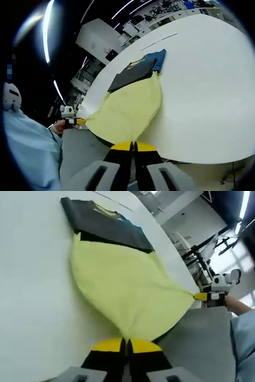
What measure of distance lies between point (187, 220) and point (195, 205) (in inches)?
34.45

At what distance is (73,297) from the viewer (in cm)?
17.2

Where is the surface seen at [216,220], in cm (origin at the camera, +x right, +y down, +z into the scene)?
(350.7, -258.9, 355.7)

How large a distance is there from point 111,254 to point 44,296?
0.160m

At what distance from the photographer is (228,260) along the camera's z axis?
3316 mm

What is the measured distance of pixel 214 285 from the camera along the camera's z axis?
0.413m

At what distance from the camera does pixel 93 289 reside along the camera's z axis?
19.0 cm

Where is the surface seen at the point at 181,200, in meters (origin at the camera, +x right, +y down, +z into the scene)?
(1.916, -3.003, 3.419)

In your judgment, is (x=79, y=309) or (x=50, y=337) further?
(x=79, y=309)

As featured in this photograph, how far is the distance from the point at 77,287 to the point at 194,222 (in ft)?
17.877

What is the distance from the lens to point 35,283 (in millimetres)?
138

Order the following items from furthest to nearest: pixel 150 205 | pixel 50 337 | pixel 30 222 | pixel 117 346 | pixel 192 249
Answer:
pixel 150 205 > pixel 192 249 > pixel 30 222 > pixel 50 337 > pixel 117 346

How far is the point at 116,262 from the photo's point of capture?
25.7 cm

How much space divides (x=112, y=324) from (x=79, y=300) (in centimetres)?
6.6

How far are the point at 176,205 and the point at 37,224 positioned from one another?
477.0 cm

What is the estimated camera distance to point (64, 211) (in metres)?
0.241

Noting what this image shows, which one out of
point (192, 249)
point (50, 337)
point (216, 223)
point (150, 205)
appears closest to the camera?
point (50, 337)

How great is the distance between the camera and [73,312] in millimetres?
163

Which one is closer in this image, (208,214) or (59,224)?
(59,224)

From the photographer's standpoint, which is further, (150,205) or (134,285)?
(150,205)

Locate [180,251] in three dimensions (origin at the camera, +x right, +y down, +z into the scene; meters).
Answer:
(1.071, -0.702, 2.322)

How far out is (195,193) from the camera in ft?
10.362

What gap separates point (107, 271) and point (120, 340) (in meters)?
0.143
